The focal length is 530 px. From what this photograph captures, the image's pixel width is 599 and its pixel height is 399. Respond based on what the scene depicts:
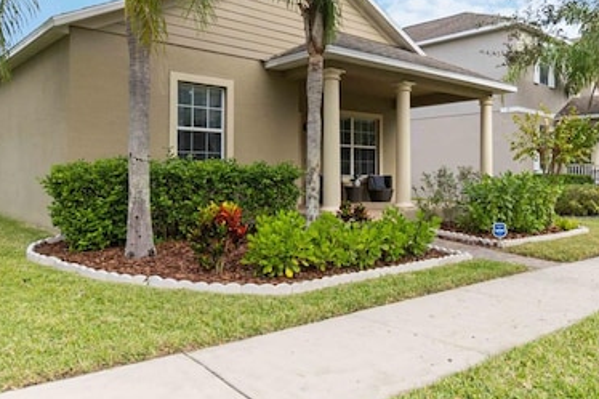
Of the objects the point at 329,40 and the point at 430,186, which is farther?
the point at 430,186

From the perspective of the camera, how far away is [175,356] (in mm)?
4261

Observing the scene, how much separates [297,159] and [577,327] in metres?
8.44

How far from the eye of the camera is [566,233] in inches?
423

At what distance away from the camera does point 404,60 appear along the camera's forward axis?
11217 mm

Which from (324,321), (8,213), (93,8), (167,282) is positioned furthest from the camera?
(8,213)

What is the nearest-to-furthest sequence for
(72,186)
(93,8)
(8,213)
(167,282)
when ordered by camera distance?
(167,282), (72,186), (93,8), (8,213)

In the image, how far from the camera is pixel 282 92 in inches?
473

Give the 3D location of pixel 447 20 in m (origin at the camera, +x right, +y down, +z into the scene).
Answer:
(6.67, -8.08, 22.73)

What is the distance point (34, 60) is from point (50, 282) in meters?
6.71

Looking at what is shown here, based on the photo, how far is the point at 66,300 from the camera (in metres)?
5.78

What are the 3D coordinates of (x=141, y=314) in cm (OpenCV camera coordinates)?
(-148, 108, 526)

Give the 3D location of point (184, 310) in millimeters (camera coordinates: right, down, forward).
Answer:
(-1110, 1076, 5409)

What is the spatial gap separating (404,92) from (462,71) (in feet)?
7.25

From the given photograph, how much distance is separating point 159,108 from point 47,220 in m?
3.15

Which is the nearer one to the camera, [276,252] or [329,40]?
[276,252]

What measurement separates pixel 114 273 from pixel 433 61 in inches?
358

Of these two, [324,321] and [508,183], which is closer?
[324,321]

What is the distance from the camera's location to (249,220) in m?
9.15

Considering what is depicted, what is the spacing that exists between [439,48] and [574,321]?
58.1 ft

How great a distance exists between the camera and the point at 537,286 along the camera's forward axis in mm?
6453

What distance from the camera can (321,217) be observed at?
25.2ft

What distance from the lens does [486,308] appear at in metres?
5.48
